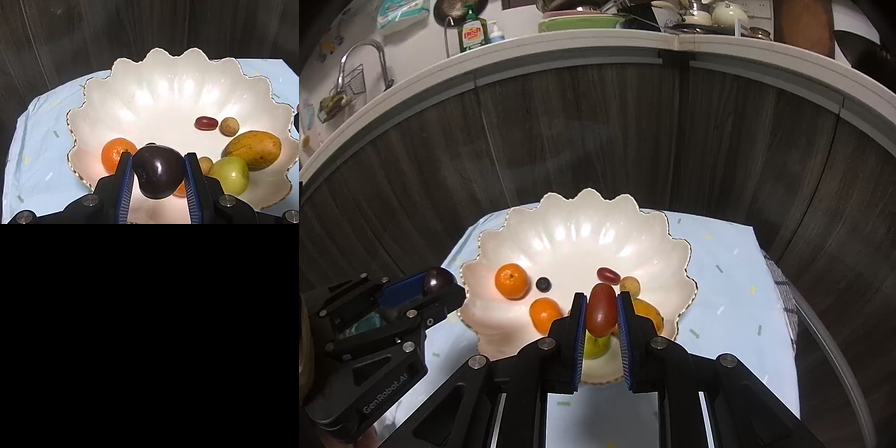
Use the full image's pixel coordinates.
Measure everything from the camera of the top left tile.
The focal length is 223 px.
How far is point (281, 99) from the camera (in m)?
0.360
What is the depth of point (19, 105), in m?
0.384
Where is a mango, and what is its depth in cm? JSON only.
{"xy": [254, 149], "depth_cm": 23.8}
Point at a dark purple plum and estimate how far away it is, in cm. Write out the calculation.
Pixel: (158, 171)
Edges: (137, 178), (184, 162)
Span in pixels = sqrt((184 - 137)^2 + (178 - 162)^2) = 50 px
Physical span ≈ 2.5 cm
Depth = focal length * physical span / span in pixels = 223 * 2.5 / 50 = 11.2 cm
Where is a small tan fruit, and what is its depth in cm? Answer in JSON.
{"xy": [230, 126], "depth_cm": 28.9}
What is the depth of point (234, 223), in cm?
6.1
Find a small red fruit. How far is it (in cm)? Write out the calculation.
Pixel: (206, 123)
Edges: (194, 123), (218, 123)
Span in pixels = 218 - 194 = 24 px
Physical span ≈ 3.4 cm
Depth = focal length * physical span / span in pixels = 223 * 3.4 / 24 = 31.6 cm
